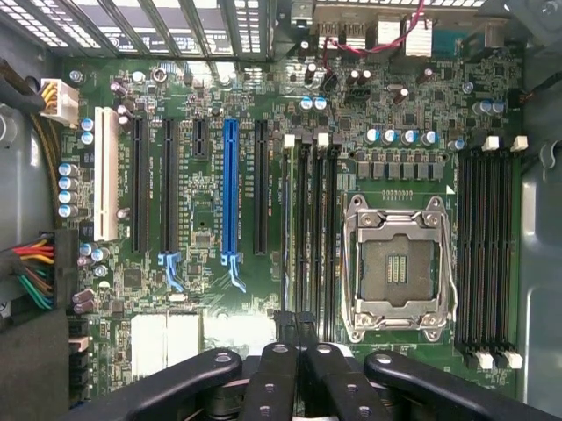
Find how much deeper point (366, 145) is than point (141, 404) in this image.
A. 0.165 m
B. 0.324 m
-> A. 0.165 m
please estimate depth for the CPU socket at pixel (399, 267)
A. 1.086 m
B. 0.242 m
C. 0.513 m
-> B. 0.242 m
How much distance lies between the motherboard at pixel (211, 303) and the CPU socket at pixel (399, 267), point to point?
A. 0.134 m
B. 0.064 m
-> A. 0.134 m
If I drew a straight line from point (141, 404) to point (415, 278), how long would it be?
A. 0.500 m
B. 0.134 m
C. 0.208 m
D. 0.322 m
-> C. 0.208 m
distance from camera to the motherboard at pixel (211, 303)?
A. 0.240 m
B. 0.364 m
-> A. 0.240 m
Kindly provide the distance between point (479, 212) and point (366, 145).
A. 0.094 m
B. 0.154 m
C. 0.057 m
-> A. 0.094 m
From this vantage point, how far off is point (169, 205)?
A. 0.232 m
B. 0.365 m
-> A. 0.232 m
